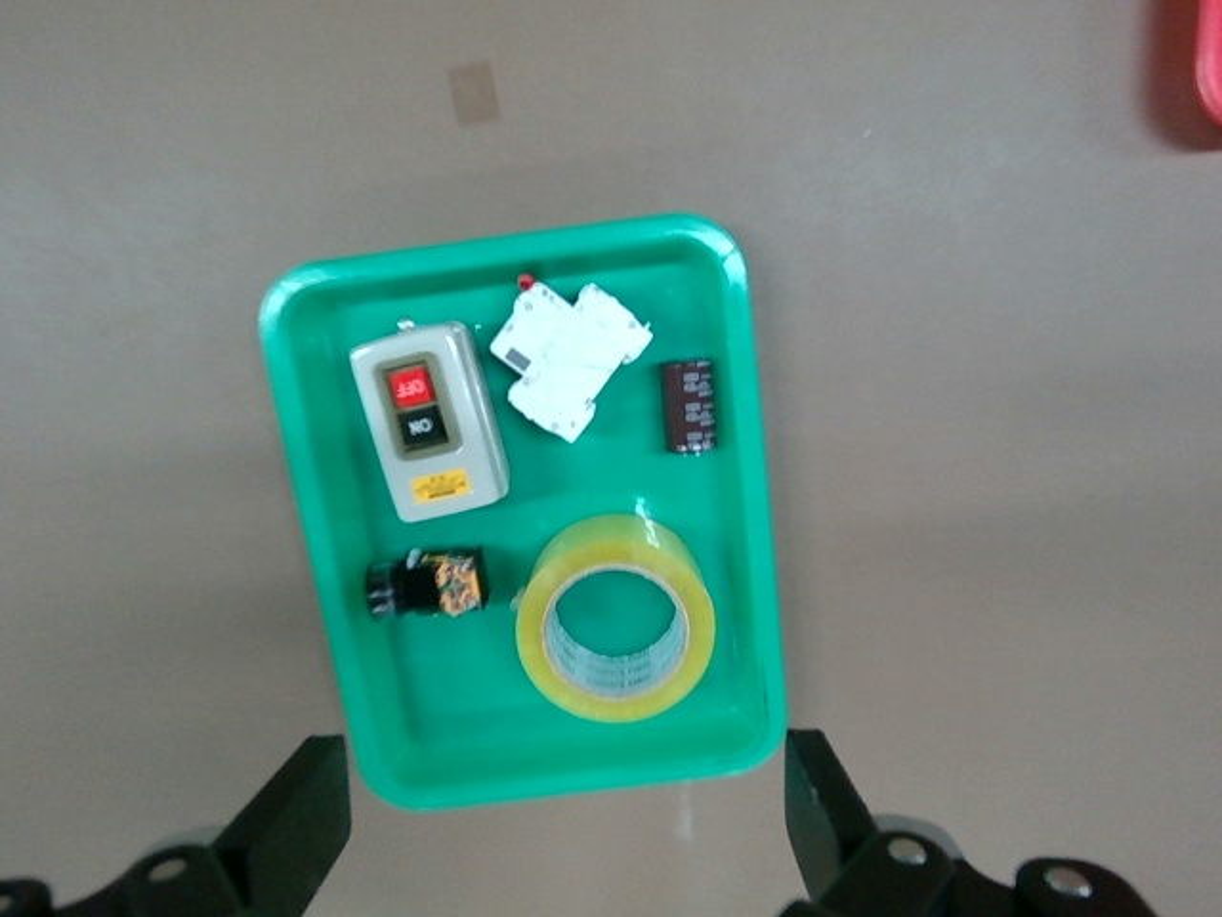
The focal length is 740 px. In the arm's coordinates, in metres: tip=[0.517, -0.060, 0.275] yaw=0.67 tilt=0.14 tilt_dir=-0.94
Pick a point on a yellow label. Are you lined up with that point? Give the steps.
Yellow label: at (443, 486)
Spot straight below the gripper: (601, 463)
Error right in the picture ≈ -0.082 m
Error up in the picture ≈ 0.000 m
Picture right, in the arm's axes = (cos(yaw), sin(yaw)) = (cos(0.67), sin(0.67)) = (0.784, 0.621)
Picture up, in the arm's axes = (-sin(yaw), cos(yaw)) = (-0.621, 0.784)
Move = error right × picture right + error up × picture up = -0.082 × (0.784, 0.621) + 0.000 × (-0.621, 0.784) = (-0.064, -0.051) m
Target = tip + move = (0.517, -0.060) + (-0.064, -0.051) = (0.453, -0.111) m
Distance to move = √((-0.064)² + (-0.051)²) = 0.082 m
Lined up (within 0.02 m)? 0.082 ≥ 0.02, so no
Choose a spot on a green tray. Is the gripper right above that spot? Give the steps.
Green tray: at (451, 725)
Spot straight below the gripper: (601, 463)
Error right in the picture ≈ -0.100 m
Error up in the picture ≈ -0.172 m
Picture right, in the arm's axes = (cos(yaw), sin(yaw)) = (cos(0.67), sin(0.67)) = (0.784, 0.621)
Picture up, in the arm's axes = (-sin(yaw), cos(yaw)) = (-0.621, 0.784)
Move = error right × picture right + error up × picture up = -0.100 × (0.784, 0.621) + (-0.172) × (-0.621, 0.784) = (0.028, -0.197) m
Target = tip + move = (0.517, -0.060) + (0.028, -0.197) = (0.545, -0.257) m
Distance to move = √(0.028² + (-0.197)²) = 0.199 m
Lined up (within 0.02 m)? 0.199 ≥ 0.02, so no
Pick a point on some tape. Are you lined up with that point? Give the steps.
Tape: at (634, 686)
Spot straight below the gripper: (601, 463)
Error right in the picture ≈ 0.018 m
Error up in the picture ≈ -0.123 m
Picture right, in the arm's axes = (cos(yaw), sin(yaw)) = (cos(0.67), sin(0.67)) = (0.784, 0.621)
Picture up, in the arm's axes = (-sin(yaw), cos(yaw)) = (-0.621, 0.784)
Move = error right × picture right + error up × picture up = 0.018 × (0.784, 0.621) + (-0.123) × (-0.621, 0.784) = (0.090, -0.085) m
Target = tip + move = (0.517, -0.060) + (0.090, -0.085) = (0.607, -0.145) m
Distance to move = √(0.090² + (-0.085)²) = 0.124 m
Lined up (within 0.02 m)? 0.124 ≥ 0.02, so no
